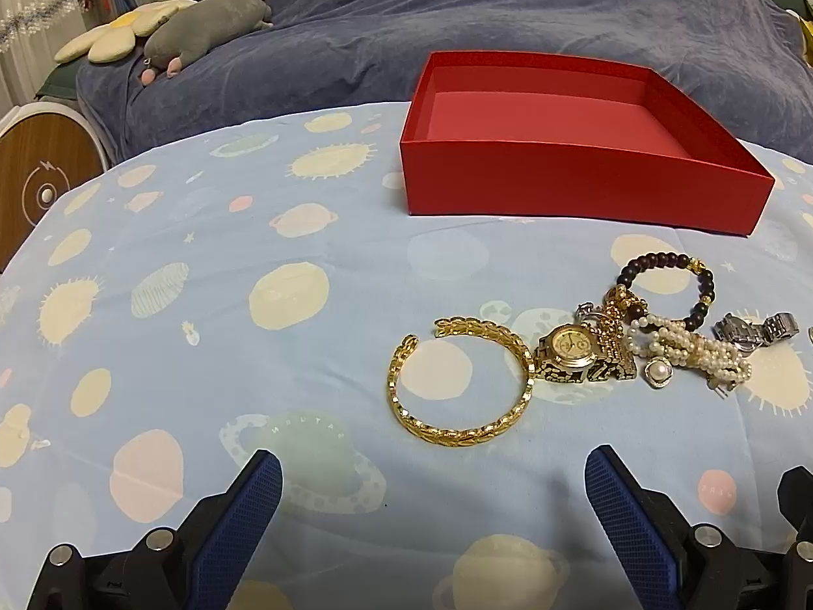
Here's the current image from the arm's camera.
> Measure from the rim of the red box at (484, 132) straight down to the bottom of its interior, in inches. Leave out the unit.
2
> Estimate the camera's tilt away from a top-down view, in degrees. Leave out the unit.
43
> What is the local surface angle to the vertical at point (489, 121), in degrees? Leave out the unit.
89
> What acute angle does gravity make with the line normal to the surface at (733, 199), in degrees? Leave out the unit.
90
